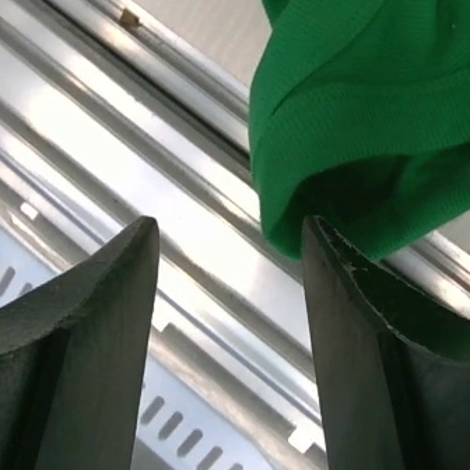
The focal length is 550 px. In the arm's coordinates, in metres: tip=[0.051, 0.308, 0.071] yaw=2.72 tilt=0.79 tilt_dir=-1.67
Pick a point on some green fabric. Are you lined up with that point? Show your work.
Green fabric: pixel (453, 62)
Going straight down, the gripper lands at: (252, 210)
Offset right in the picture: about 0.056 m
Offset up in the picture: about 0.046 m
Picture right, in the arm's axes = (cos(yaw), sin(yaw)) = (cos(2.72), sin(2.72)) = (-0.912, 0.409)
Picture up, in the arm's axes = (-sin(yaw), cos(yaw)) = (-0.409, -0.912)
Move = offset right * picture right + offset up * picture up = 0.056 * (-0.912, 0.409) + 0.046 * (-0.409, -0.912) = (-0.070, -0.019) m
New position = tip + move = (0.051, 0.308) + (-0.070, -0.019) = (-0.019, 0.289) m
Length of the move = sqrt((-0.070)^2 + (-0.019)^2) = 0.073 m
Lined up (within 0.02 m)? 0.073 >= 0.02, so no
